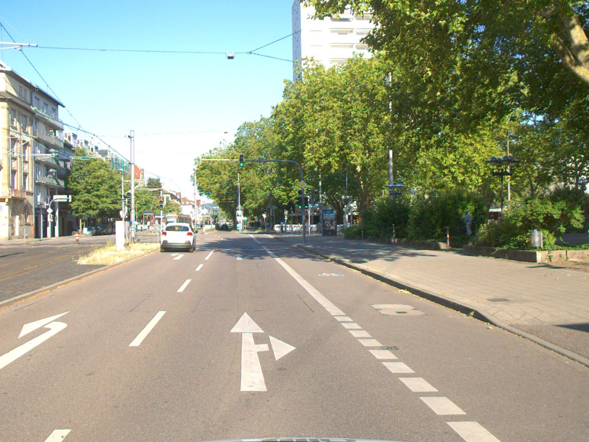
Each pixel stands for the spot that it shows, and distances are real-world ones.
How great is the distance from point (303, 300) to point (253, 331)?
13.1ft

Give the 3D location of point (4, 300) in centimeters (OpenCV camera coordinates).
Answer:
(-566, 148, 1147)

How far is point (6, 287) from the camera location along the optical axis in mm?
14403

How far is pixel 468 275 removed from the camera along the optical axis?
53.7 ft

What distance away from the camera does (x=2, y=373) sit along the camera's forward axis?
20.4ft

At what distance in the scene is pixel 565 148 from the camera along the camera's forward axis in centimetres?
6749

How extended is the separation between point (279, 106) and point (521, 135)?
1359 inches

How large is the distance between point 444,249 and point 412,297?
1459 cm

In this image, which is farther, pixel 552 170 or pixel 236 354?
pixel 552 170

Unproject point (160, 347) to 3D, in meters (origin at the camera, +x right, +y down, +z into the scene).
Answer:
(-1.73, 1.55, 7.62)

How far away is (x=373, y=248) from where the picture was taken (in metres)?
32.6

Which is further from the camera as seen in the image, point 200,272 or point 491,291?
point 200,272

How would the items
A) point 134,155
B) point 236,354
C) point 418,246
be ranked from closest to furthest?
point 236,354
point 418,246
point 134,155

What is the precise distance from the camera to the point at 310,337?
340 inches

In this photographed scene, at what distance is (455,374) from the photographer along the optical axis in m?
6.54

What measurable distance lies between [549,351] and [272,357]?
3624 mm

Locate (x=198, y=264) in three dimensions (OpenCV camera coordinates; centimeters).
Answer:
(-389, 166, 2395)

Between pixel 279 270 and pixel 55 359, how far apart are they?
14.2 m

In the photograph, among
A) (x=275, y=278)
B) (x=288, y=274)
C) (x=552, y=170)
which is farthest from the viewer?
(x=552, y=170)

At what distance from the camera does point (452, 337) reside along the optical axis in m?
8.71

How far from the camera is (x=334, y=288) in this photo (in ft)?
50.6

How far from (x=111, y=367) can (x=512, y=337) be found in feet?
18.6

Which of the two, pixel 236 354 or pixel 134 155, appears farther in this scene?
pixel 134 155
